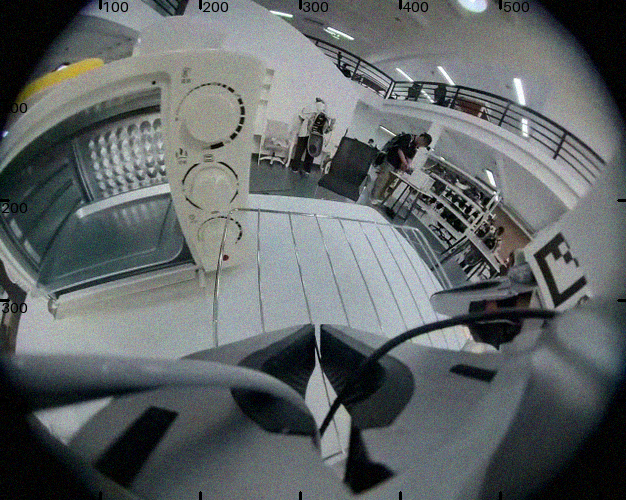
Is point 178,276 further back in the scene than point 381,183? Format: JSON {"estimate": false}
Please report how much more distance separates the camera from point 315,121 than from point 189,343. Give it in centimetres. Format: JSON {"estimate_cm": 191}
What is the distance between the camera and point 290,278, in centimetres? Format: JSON {"estimate_cm": 26}
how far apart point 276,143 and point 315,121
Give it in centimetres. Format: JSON {"estimate_cm": 91}
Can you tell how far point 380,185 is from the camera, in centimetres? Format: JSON {"estimate_cm": 252}
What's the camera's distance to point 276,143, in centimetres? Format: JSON {"estimate_cm": 251}
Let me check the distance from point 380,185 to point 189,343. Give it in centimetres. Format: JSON {"estimate_cm": 310}
